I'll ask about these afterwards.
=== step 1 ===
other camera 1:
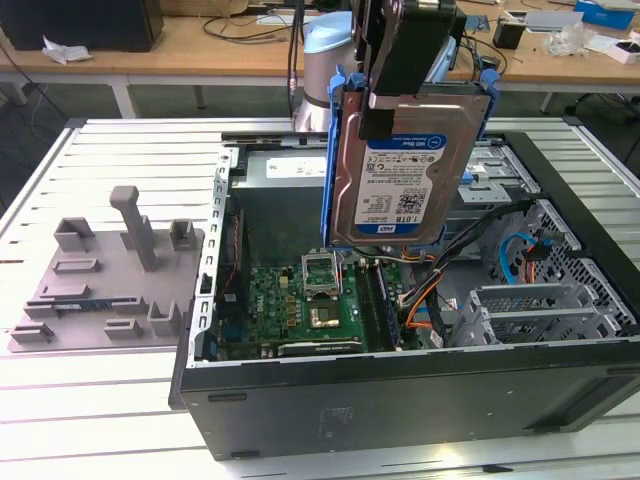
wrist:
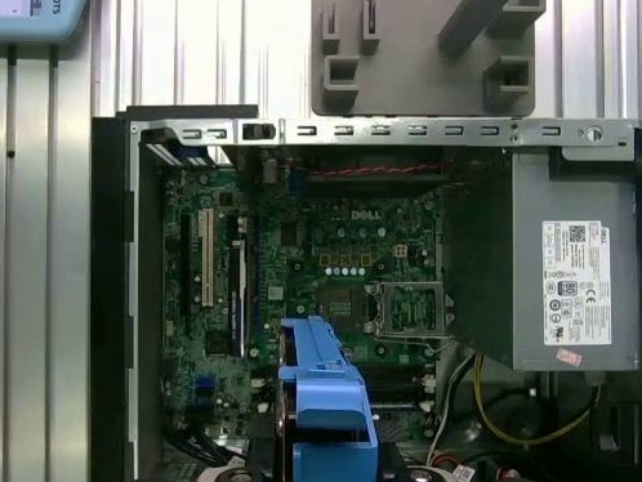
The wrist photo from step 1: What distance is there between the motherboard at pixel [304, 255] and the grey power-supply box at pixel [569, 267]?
214mm
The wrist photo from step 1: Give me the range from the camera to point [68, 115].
470mm
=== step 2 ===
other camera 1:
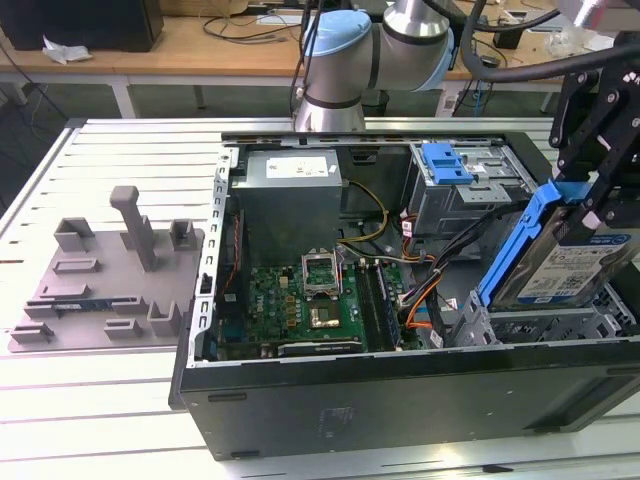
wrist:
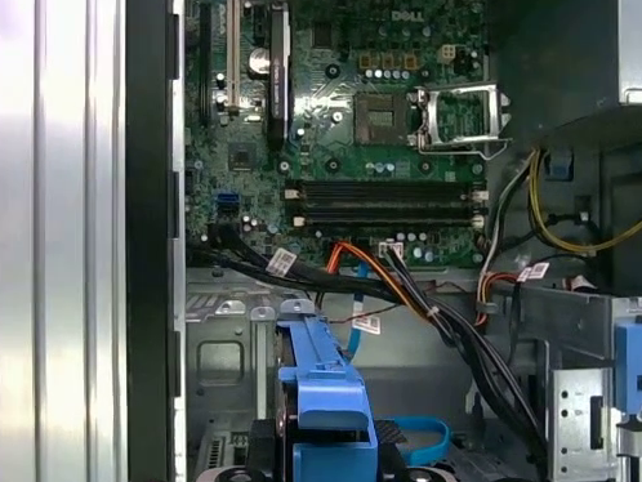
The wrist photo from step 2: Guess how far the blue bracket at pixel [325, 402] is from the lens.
129mm
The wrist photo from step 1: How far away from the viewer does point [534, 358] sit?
326mm
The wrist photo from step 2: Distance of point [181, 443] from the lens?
243mm
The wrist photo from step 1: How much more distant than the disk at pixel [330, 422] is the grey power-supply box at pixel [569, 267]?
200mm
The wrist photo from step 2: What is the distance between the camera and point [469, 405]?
376mm
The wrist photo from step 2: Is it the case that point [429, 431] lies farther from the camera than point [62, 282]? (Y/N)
N
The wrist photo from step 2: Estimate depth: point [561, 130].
354mm
